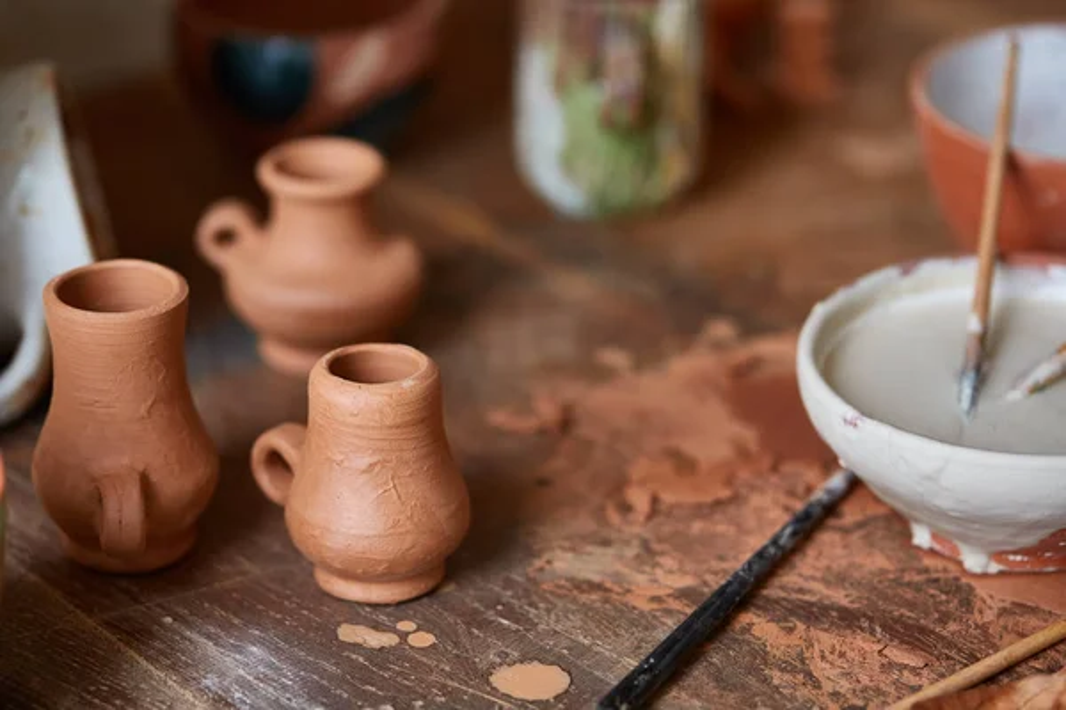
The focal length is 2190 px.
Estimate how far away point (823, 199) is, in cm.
101.0
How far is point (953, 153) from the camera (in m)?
0.85
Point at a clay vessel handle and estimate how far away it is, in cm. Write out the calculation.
Pixel: (121, 513)
Edges: (119, 474), (123, 556)
Span in pixels = √((123 − 119)² + (556 − 474)²) = 82 px
Physical span ≈ 2.7 cm
Depth = focal length × physical span / span in pixels = 2190 × 2.7 / 82 = 72.1 cm
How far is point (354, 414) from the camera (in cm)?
69.4
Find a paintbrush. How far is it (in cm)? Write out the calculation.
Pixel: (988, 235)
Edges: (967, 416), (1013, 36)
Span in pixels = √((1013 − 967)² + (416 − 36)²) = 383 px
Physical span ≈ 13.4 cm
Depth = focal length × physical span / span in pixels = 2190 × 13.4 / 383 = 76.6 cm
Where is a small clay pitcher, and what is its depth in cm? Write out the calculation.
Pixel: (123, 419)
Edges: (112, 263), (130, 568)
Span in pixels = √((130 − 112)² + (568 − 263)²) = 306 px
Physical span ≈ 10.0 cm
Depth = focal length × physical span / span in pixels = 2190 × 10.0 / 306 = 71.6 cm
